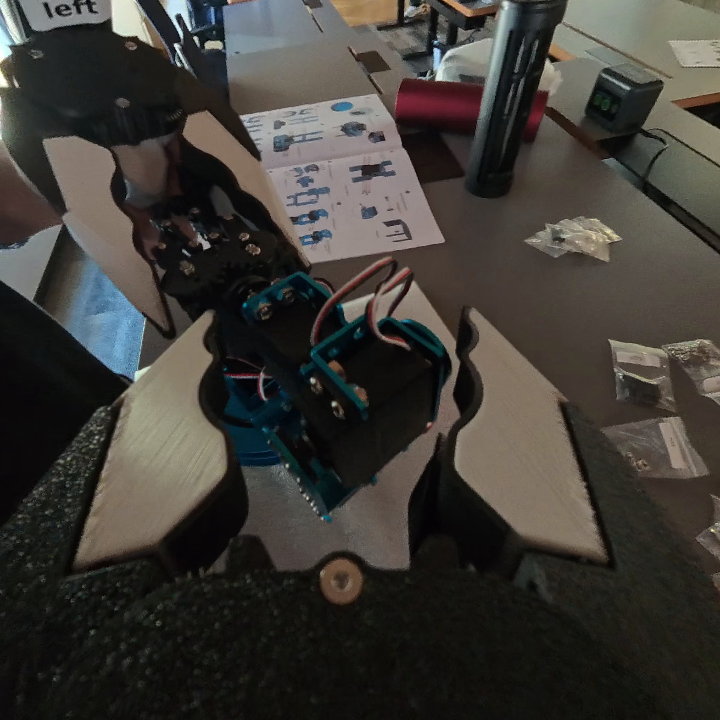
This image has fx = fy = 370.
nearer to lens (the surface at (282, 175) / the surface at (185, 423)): The surface at (185, 423)
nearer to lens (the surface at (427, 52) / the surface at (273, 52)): The surface at (273, 52)
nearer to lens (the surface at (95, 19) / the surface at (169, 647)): The surface at (169, 647)
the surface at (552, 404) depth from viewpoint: 3.5 inches
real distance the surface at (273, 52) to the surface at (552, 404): 91.9 inches
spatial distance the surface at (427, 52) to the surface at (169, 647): 185.6 inches
